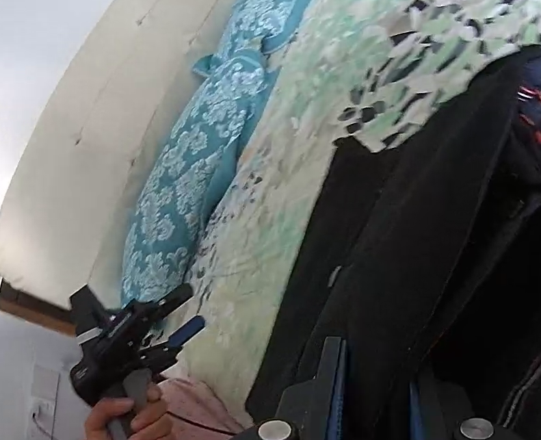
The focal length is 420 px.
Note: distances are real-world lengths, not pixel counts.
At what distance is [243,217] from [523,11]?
0.557 meters

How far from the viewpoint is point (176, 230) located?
930 mm

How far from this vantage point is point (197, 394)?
1.847 feet

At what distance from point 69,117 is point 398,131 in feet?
3.391

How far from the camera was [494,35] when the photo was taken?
0.314 m

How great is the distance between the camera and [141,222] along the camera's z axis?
990 mm

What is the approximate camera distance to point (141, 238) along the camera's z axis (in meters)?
0.962

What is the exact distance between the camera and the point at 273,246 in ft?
1.838

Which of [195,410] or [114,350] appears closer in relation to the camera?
[114,350]

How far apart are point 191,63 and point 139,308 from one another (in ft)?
3.444

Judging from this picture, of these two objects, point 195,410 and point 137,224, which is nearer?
point 195,410

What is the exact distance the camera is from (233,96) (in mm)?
956

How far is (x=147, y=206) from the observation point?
1001mm

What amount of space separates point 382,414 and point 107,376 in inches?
14.80

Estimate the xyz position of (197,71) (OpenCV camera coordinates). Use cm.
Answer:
(-24.7, -46.2, 126.5)

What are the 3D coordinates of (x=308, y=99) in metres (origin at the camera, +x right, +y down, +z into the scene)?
(0.057, -0.200, 0.682)

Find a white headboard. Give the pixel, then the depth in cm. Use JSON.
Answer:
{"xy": [126, 92], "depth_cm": 117.0}
